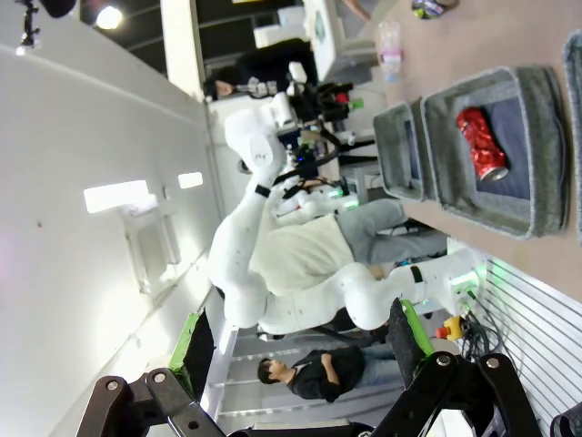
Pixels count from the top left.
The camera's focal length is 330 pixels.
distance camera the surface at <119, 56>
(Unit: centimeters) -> Approximately 271.3 cm.
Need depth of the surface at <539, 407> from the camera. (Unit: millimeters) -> Approximately 531 mm.
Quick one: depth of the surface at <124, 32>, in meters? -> Approximately 5.037 m.
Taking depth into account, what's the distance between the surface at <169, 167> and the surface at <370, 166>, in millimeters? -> Approximately 2532 mm.
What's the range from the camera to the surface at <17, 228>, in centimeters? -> Approximately 136.2 cm.
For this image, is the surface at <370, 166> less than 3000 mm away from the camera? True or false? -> True.
